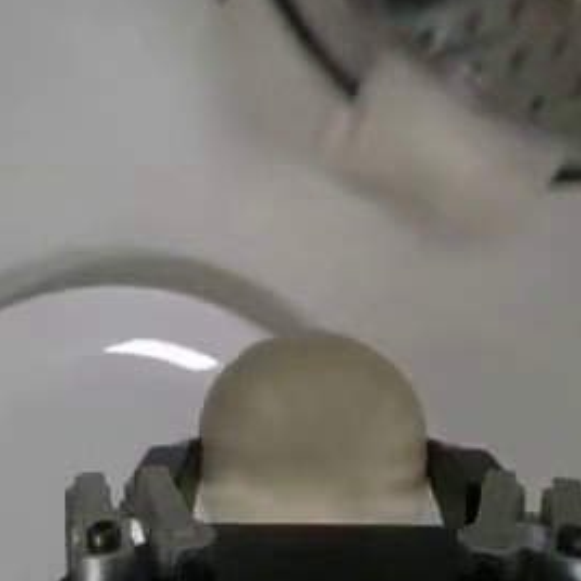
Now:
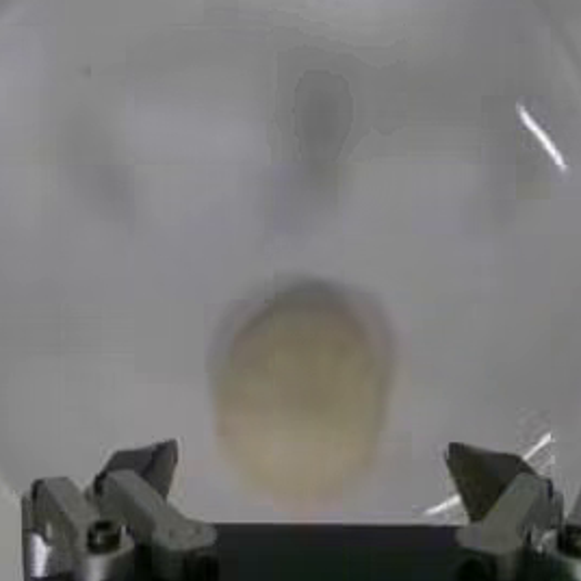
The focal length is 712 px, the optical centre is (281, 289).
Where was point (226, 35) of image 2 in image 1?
[112, 375]
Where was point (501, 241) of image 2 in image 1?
hidden
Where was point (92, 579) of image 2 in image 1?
on the gripper
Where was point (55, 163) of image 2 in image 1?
out of view
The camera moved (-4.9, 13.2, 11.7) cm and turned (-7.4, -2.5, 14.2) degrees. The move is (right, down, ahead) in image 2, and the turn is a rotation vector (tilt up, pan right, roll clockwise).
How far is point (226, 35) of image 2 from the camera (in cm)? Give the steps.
Same point in image 1: (112, 375)
Lens distortion: small
Without the rotation = (112, 375) rotated by (7.4, 2.5, -14.2) degrees = (160, 317)
Parallax in y = 317 - 35 = 282 px
Pixels from centre = 317 - 289 = 28 px
Depth = (focal length × move down - pixels from centre × move ahead) / parallax = (712 × 13.2 - 28 × 11.7) / 282 = (9398.4 - 327.6) / 282 = 9070.8 / 282 = 32.2 cm
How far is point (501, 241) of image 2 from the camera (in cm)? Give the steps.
Same point in image 1: hidden, so can't triangulate
Depth ≈ 34.9 cm
